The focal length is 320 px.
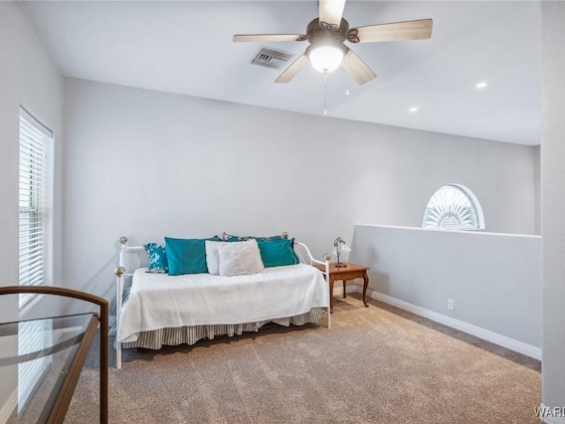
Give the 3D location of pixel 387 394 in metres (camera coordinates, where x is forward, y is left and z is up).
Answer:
(2.17, -0.71, -1.23)

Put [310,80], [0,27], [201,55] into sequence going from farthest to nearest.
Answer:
[310,80] > [201,55] > [0,27]

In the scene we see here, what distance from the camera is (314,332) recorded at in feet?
10.7

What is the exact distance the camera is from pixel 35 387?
3.38 ft

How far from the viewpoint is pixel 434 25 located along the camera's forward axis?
245 centimetres

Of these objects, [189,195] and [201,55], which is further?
[189,195]

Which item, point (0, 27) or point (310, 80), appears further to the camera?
point (310, 80)

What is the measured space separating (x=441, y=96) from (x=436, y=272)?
6.97ft

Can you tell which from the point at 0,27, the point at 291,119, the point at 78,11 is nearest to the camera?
the point at 0,27

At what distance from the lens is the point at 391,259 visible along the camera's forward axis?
4274mm

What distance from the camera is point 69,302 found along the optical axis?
3.31 meters

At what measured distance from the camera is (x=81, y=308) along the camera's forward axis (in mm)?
3340

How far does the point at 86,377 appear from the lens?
2325 mm

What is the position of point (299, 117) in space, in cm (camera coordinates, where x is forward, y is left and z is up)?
(456, -24, 135)

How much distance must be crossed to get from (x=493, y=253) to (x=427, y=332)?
3.29 ft

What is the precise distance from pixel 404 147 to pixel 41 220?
5.09 metres

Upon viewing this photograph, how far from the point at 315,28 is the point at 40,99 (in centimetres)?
232

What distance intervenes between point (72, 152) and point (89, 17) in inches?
60.4

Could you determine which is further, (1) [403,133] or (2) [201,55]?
(1) [403,133]

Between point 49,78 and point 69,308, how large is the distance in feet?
7.50

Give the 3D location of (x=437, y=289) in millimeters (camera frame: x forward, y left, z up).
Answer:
(3623, -1733, -867)

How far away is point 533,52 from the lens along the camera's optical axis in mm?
2848

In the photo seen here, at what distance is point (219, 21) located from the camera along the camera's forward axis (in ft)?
7.74
